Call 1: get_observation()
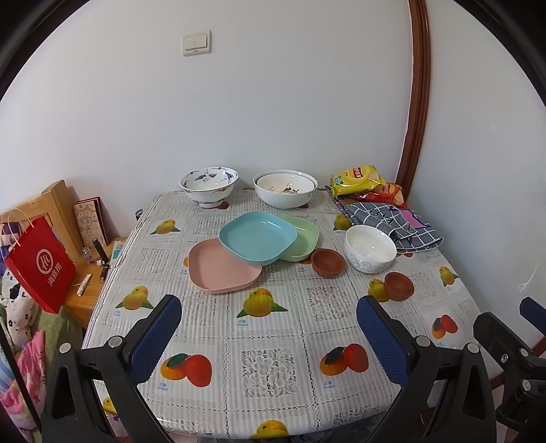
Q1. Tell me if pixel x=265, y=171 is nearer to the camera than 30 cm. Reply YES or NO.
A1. NO

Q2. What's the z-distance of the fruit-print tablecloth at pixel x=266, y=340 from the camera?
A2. About 30.3 cm

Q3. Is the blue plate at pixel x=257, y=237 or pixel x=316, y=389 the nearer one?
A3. Pixel x=316, y=389

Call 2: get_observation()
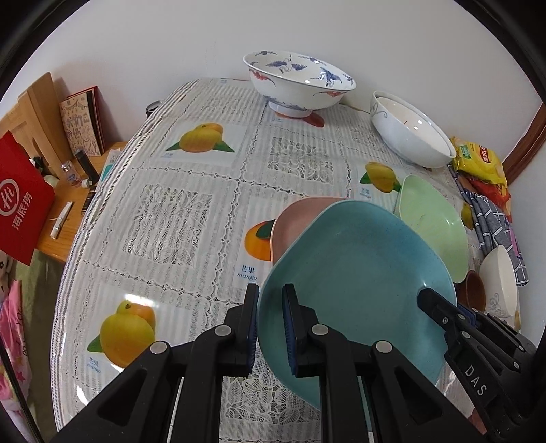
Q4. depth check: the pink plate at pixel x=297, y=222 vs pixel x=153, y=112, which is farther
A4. Pixel x=153, y=112

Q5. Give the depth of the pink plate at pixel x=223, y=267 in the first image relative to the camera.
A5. About 41.5 cm

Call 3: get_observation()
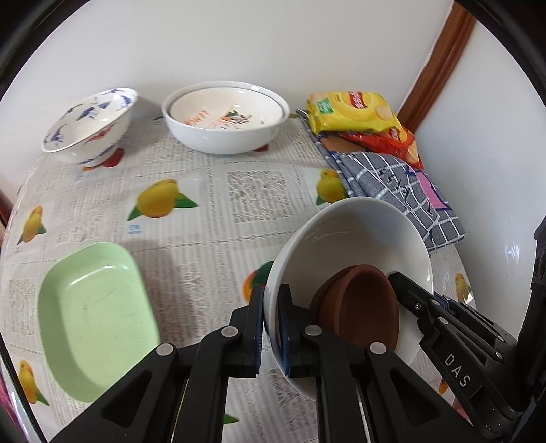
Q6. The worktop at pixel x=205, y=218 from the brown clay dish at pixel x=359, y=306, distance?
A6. About 18.7 cm

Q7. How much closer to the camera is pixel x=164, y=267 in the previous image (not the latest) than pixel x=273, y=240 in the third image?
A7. 7.8 cm

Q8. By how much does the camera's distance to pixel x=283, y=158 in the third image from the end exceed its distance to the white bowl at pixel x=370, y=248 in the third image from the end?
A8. About 23.7 cm

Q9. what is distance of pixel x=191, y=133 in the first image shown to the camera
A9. About 59.5 cm

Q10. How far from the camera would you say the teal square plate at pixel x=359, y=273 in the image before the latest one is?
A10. About 14.7 cm

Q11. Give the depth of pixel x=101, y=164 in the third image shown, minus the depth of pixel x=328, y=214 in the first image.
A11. -35.3 cm

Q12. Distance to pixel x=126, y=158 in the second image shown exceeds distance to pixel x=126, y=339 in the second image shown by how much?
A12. About 8.3 cm

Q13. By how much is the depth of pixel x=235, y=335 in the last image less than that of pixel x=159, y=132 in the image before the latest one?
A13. 16.4 cm

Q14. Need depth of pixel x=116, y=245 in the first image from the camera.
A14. About 64.1 cm

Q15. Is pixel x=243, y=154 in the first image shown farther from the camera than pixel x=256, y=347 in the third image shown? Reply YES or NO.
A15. YES

